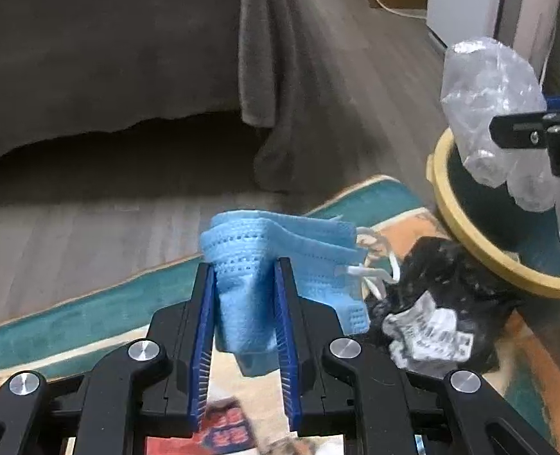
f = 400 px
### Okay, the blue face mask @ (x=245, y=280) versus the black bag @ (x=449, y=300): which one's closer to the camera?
The closer one is the blue face mask.

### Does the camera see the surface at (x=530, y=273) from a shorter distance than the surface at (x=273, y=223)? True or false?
False.

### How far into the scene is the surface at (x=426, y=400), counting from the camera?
70 mm from the camera.

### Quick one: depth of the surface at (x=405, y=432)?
57 mm from the camera.

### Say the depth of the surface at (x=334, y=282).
The depth is 153 mm.

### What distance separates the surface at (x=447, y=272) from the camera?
Close to 312 mm.

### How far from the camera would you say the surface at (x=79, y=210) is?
I'd say 719 mm.

